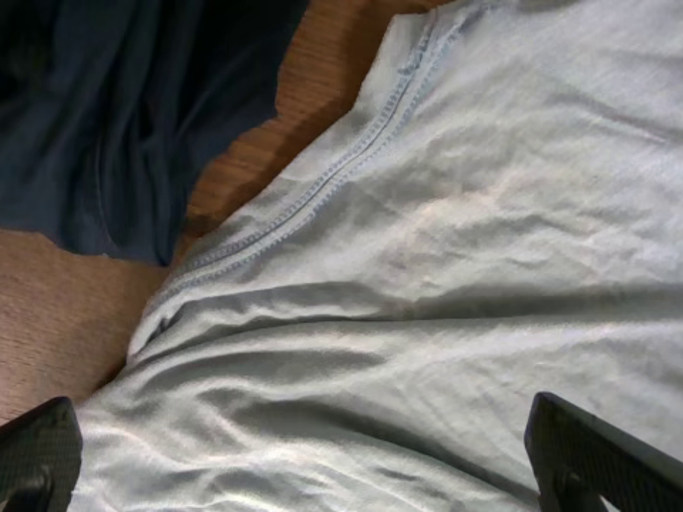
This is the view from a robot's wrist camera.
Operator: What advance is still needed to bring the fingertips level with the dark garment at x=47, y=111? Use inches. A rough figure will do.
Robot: Around 3 in to go.
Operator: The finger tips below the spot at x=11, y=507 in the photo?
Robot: No.
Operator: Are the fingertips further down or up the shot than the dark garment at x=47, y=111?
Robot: In the shot, the fingertips appear further down.
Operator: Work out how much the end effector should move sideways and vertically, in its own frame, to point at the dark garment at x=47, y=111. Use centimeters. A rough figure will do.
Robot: Move the gripper 8 cm to the left and 5 cm up.
